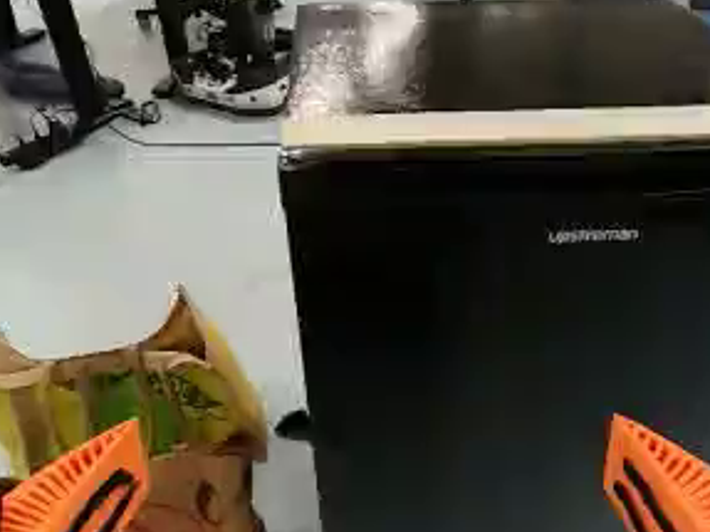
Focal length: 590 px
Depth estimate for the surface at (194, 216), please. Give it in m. 1.854 m.
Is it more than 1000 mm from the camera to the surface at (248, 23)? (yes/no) Yes.
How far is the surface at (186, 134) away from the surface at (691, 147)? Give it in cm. 211.8 cm.
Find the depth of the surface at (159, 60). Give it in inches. 117.3 in.
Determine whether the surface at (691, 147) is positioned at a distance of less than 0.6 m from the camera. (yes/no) Yes.
